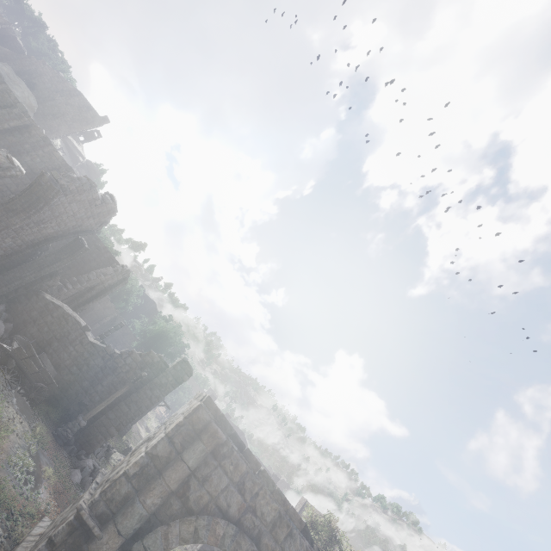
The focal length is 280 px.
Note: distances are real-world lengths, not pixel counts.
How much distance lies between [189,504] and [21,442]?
308 inches

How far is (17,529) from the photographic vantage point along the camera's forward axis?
25.5 feet

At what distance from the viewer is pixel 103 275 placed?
22.4m

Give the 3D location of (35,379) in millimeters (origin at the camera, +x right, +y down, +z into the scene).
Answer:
(-11491, 4972, 13203)

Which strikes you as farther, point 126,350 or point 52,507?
point 126,350

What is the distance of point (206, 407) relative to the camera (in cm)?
855

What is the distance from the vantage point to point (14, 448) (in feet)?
32.1

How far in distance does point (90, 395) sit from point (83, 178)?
12198 millimetres

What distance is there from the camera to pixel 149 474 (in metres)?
7.49

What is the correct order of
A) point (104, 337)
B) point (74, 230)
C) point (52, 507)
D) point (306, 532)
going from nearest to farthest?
point (306, 532)
point (52, 507)
point (74, 230)
point (104, 337)

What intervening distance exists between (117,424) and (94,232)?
36.7 feet

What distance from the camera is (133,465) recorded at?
7.44 m

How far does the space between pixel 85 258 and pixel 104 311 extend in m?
19.7

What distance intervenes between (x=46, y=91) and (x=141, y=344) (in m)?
44.9

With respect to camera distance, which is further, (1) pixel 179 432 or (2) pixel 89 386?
(2) pixel 89 386

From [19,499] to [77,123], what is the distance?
59810mm

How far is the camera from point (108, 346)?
17.0m

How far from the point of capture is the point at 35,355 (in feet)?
42.3

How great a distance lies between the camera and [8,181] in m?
17.1

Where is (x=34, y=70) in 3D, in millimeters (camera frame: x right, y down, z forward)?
(-38651, -32864, 44094)

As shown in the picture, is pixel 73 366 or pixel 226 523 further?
pixel 73 366

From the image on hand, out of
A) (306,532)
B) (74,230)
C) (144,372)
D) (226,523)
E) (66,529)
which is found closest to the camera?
(66,529)

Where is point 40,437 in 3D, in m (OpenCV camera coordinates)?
(-10.26, 7.07, 12.00)
